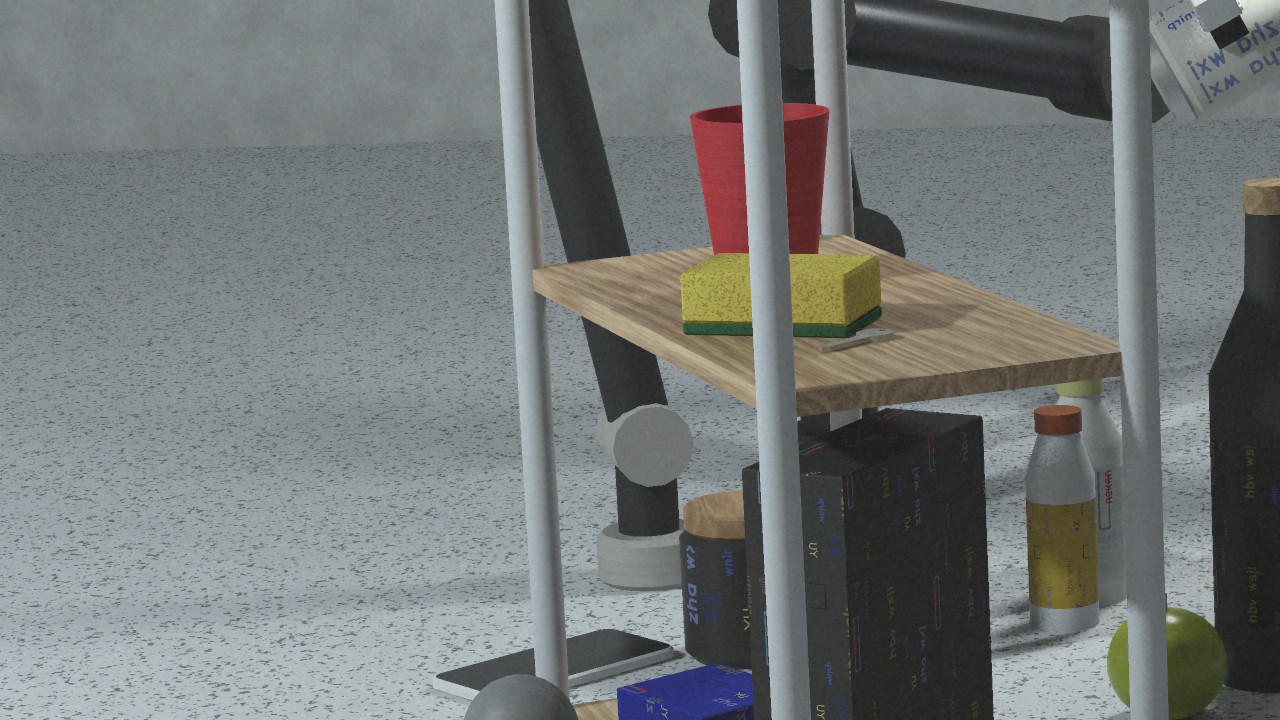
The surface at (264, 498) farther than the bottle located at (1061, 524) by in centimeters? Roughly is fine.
about 49 cm
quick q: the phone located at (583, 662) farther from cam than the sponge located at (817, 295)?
yes
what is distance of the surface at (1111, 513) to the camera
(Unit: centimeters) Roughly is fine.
about 255 cm
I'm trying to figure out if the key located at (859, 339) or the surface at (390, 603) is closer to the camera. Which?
the key located at (859, 339)
